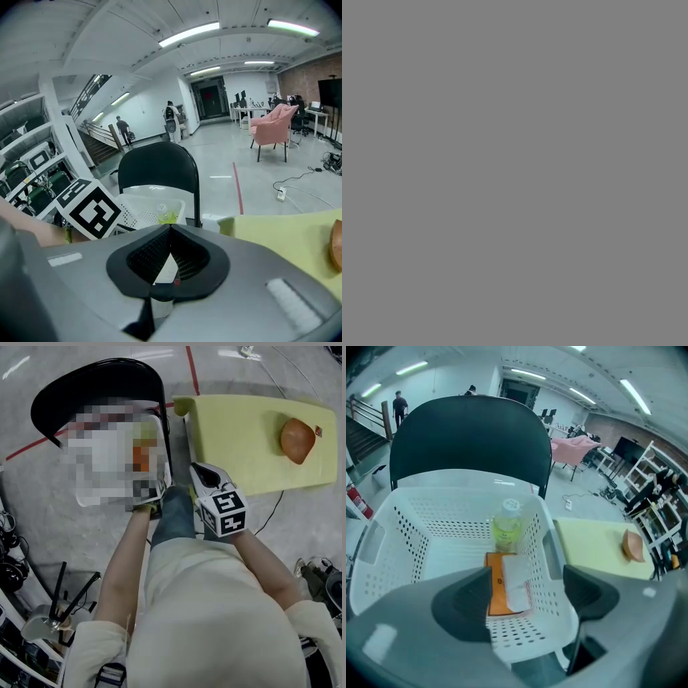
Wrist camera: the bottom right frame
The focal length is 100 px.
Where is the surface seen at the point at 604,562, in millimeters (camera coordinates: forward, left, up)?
(339, -397, -210)

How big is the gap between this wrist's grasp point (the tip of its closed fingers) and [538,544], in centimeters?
8.5

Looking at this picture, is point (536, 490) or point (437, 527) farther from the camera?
point (536, 490)

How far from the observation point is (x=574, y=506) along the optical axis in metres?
1.255

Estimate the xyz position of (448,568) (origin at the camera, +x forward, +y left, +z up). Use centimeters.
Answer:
(25.7, 20.5, -15.1)

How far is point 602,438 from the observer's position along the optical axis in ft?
9.445

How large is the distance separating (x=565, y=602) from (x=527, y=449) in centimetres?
29.4

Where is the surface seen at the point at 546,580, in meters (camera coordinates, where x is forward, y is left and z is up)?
(0.151, -0.048, -0.109)

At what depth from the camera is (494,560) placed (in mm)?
238

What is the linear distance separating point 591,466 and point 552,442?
9.435 ft

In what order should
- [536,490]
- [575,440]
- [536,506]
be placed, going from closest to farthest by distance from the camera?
[536,506] → [536,490] → [575,440]

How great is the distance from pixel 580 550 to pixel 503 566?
0.320m

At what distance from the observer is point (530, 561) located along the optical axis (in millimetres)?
212

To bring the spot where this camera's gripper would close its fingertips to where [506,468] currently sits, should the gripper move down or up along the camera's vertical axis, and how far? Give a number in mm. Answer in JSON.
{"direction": "up", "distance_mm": 170}

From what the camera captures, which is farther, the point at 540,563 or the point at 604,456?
the point at 604,456

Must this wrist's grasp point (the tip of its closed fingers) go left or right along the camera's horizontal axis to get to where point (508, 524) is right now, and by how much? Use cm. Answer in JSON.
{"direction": "left", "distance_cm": 3.6}

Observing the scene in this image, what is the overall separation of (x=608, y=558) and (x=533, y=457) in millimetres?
549

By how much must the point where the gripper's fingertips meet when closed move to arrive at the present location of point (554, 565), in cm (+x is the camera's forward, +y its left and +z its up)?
(2.8, -3.6, -2.0)

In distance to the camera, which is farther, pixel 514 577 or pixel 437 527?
pixel 437 527

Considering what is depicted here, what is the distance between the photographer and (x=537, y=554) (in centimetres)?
18.8

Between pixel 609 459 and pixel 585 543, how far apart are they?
15.429 ft

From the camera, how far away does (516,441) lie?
0.647ft

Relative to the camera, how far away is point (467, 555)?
11.39 inches

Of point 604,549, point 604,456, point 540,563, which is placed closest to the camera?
point 540,563

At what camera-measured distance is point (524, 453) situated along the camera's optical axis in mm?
210

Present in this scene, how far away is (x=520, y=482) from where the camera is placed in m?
1.315

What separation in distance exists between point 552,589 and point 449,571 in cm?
28.3
